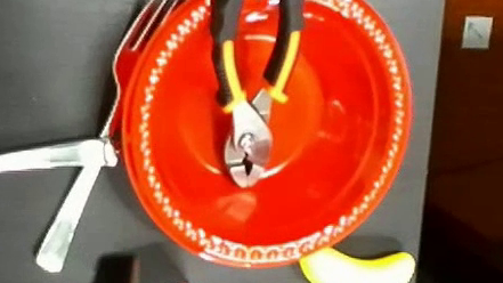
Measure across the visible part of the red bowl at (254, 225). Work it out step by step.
Physical size ~ 18.0 cm
Edge pixels: (122, 143), (411, 102)
Apparent size = sqrt((411 - 122)**2 + (143 - 102)**2) = 292 px
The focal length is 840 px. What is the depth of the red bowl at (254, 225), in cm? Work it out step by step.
Distance from the camera = focal length * physical size / apparent size = 840 * 18.0 / 292 = 51.8 cm
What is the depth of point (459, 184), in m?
1.516
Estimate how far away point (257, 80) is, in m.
0.530
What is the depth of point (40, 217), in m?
0.524
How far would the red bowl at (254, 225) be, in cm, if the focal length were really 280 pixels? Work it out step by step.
Distance from the camera = focal length * physical size / apparent size = 280 * 18.0 / 292 = 17.3 cm
